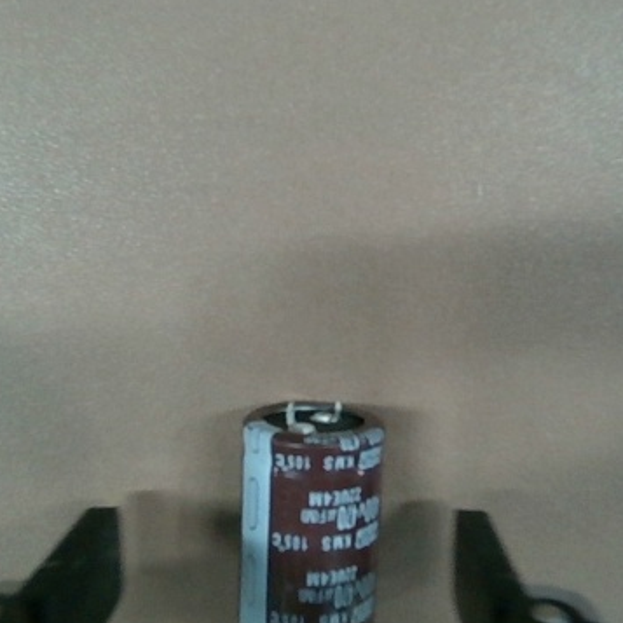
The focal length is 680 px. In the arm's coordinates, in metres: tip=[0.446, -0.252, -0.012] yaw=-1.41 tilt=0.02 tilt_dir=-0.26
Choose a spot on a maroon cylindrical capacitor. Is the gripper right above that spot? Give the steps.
Maroon cylindrical capacitor: pixel (313, 531)
Going straight down, the gripper lands at: (285, 556)
Error right in the image ≈ 0.008 m
Error up in the image ≈ 0.020 m
Image right, in the arm's axes = (cos(yaw), sin(yaw)) = (cos(-1.41), sin(-1.41)) = (0.160, -0.987)
Image up, in the arm's axes = (-sin(yaw), cos(yaw)) = (0.987, 0.160)
Move = error right · image right + error up · image up = 0.008 · (0.160, -0.987) + 0.020 · (0.987, 0.160) = (0.021, -0.005) m
New position = tip + move = (0.446, -0.252) + (0.021, -0.005) = (0.467, -0.257) m
Length of the move = √(0.021² + (-0.005)²) = 0.022 m
Lined up (within 0.02 m)? 0.022 ≥ 0.02, so no
